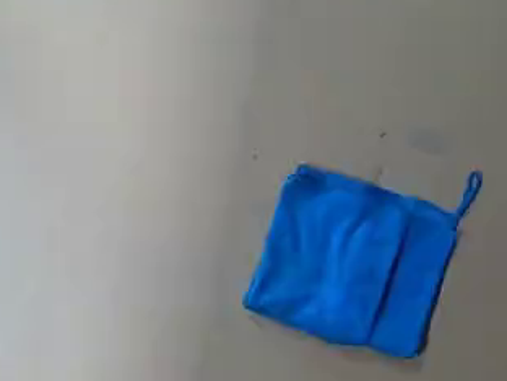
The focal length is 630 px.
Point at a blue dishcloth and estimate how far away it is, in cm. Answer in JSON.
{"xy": [358, 253], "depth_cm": 59.1}
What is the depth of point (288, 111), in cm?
59.3
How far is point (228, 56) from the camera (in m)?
0.591
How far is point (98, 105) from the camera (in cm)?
59.9
